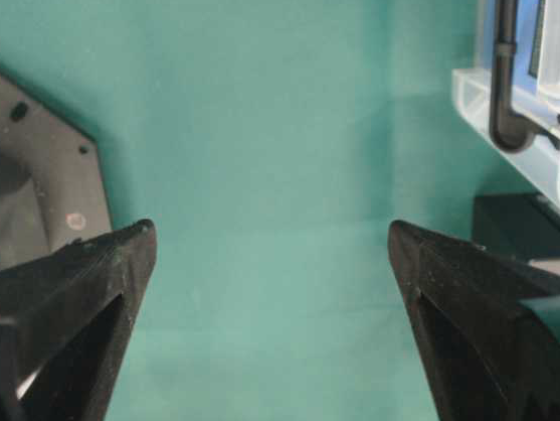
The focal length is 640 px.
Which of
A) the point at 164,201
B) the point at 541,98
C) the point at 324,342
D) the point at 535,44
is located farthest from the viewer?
the point at 324,342

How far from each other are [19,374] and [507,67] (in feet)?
0.825

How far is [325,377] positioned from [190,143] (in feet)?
0.645

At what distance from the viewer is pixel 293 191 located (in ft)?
1.318

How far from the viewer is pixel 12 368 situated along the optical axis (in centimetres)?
9.2

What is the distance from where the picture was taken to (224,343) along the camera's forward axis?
17.45 inches

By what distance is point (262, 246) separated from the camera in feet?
1.362

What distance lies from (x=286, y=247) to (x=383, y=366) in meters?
0.120

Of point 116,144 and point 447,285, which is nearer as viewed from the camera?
point 447,285

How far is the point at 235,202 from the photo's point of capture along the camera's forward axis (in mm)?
402

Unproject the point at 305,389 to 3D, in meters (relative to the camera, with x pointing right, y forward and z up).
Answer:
(0.018, 0.463, -0.129)

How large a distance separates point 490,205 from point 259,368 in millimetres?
192

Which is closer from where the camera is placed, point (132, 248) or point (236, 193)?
point (132, 248)

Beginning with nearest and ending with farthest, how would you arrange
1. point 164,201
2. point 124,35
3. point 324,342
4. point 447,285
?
point 447,285, point 124,35, point 164,201, point 324,342

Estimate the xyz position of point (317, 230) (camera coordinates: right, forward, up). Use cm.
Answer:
(2.4, 41.3, -1.3)

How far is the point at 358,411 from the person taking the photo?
0.475 m

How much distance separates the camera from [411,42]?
1.217ft

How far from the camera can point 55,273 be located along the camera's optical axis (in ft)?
0.385

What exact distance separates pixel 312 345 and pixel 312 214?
101mm

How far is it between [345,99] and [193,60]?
9.2cm

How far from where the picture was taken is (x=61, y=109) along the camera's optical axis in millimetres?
370

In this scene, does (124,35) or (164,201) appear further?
(164,201)

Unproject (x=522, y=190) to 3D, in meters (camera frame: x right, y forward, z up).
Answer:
(0.154, 0.409, 0.012)
